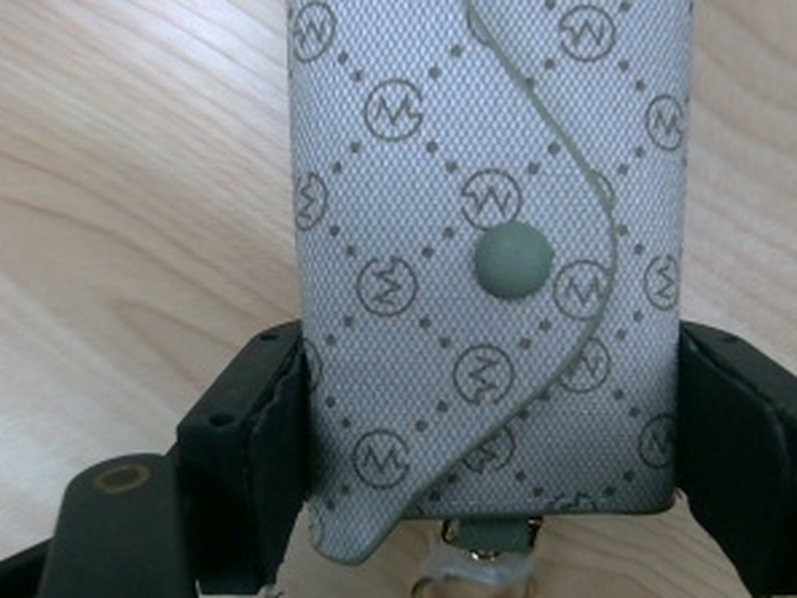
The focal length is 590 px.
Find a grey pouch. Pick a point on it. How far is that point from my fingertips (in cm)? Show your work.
Where the fingertips would meet: pixel (487, 355), depth ≈ 11.2 cm
Grey pouch: pixel (492, 113), depth ≈ 7.8 cm
Ahead = object depth − fingertip depth = 7.8 − 11.2 = -3.4 cm
Right of the fingertips ≈ -0.2 cm
Down from the fingertips ≈ -3.4 cm
Straight-line distance = √(ahead² + right² + down²) = √((-3.4)² + (-0.2)² + (-3.4)²) = 4.8 cm
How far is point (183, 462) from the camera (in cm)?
6.7
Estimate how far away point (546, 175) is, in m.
0.079
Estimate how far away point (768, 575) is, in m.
0.070
